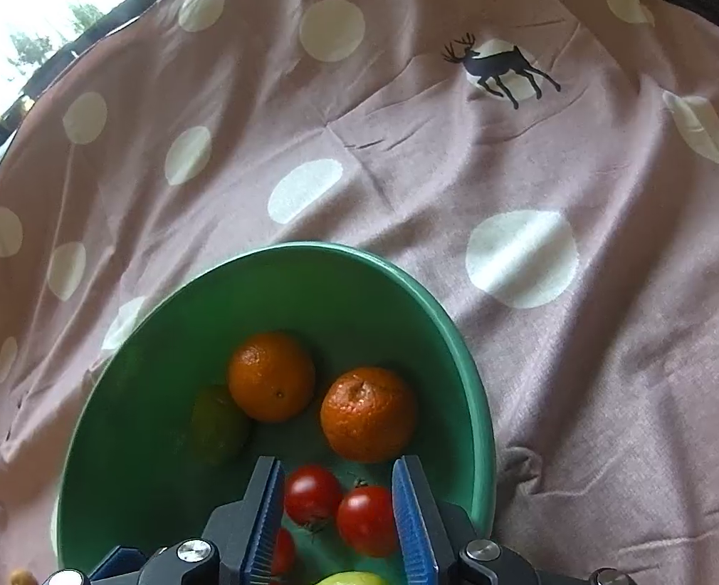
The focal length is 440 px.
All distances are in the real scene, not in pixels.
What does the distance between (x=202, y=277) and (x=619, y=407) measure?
0.203m

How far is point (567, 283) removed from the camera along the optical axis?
0.210 metres

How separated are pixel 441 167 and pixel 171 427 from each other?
24.1cm

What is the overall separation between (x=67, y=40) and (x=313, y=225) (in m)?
1.184

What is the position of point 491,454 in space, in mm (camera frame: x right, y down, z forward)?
(35, 41, 104)

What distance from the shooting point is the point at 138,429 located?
21.0 cm

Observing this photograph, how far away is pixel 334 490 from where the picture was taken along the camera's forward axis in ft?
0.600

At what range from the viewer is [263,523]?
0.084 m

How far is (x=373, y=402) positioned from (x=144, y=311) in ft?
0.820

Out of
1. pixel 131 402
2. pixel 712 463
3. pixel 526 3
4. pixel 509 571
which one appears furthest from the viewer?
pixel 526 3

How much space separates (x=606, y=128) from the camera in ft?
0.885

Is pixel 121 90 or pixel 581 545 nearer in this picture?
pixel 581 545

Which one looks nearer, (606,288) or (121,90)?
(606,288)

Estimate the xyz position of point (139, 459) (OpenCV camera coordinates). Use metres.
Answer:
(-0.121, 0.089, 0.207)

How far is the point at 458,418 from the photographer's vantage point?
163 millimetres

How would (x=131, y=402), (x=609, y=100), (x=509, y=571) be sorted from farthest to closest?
(x=609, y=100) → (x=131, y=402) → (x=509, y=571)

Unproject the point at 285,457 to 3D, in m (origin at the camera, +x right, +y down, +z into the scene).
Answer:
(-0.039, 0.086, 0.216)

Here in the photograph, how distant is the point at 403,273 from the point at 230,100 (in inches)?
14.57

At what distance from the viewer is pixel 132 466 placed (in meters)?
0.203

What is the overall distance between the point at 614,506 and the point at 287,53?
0.457 meters

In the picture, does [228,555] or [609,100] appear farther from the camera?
[609,100]

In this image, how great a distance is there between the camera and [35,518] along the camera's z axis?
285 millimetres

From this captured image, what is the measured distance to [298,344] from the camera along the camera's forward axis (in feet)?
0.710
